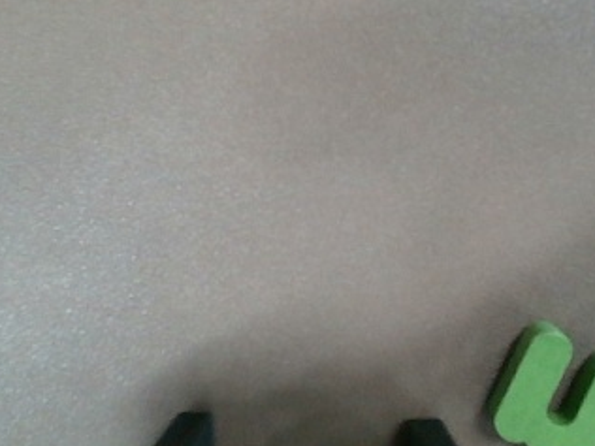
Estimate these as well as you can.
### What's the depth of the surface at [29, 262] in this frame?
15.8cm

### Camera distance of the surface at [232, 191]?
15.2cm

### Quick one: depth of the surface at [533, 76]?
14.2cm

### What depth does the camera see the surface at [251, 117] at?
15.0cm

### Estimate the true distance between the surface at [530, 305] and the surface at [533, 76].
4.7cm

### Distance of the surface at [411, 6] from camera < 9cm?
no

